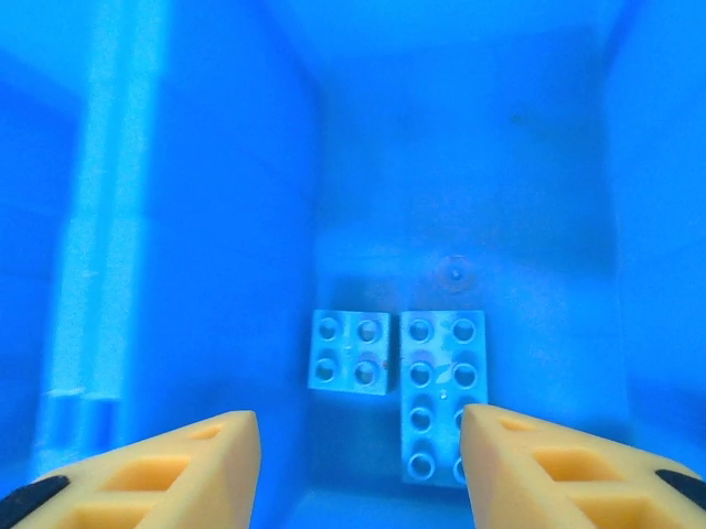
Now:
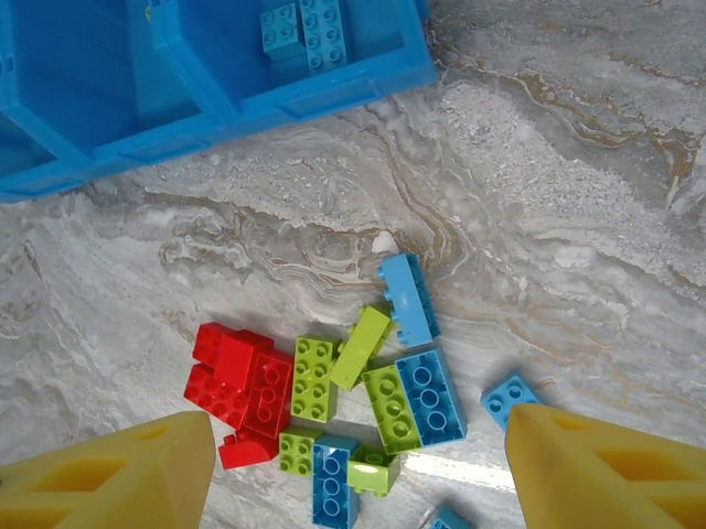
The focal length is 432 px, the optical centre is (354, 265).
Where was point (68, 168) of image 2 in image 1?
out of view
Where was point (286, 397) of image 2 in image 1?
out of view
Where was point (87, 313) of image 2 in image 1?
out of view
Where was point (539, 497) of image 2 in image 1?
on the gripper
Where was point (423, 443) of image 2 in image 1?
out of view
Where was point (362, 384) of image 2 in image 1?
out of view
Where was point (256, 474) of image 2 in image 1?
out of view
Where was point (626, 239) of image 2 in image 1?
out of view
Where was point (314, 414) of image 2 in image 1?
out of view
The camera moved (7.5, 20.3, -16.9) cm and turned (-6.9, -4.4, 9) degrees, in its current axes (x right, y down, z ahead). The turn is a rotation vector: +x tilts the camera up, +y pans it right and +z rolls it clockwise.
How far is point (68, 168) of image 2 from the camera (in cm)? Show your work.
In image 1: out of view, so can't triangulate
Depth ≈ 37.7 cm
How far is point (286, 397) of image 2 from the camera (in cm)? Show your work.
In image 1: out of view, so can't triangulate
Depth ≈ 34.3 cm
